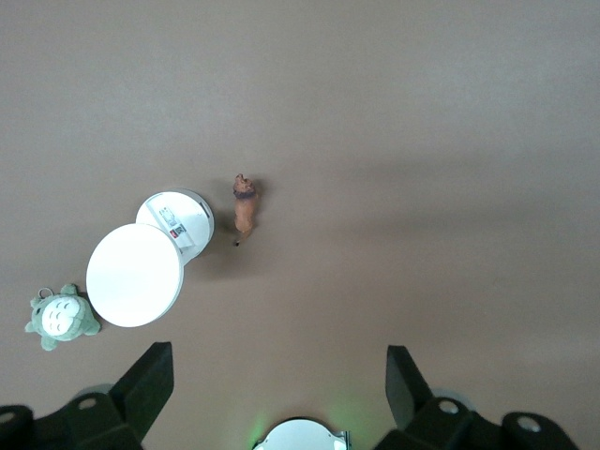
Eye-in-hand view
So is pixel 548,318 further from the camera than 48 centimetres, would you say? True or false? True.
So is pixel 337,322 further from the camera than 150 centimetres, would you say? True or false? False.
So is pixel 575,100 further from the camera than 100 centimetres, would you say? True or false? False.
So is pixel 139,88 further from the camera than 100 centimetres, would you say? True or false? False.
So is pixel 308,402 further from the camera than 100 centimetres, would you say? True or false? False.
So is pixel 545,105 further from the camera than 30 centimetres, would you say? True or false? True.
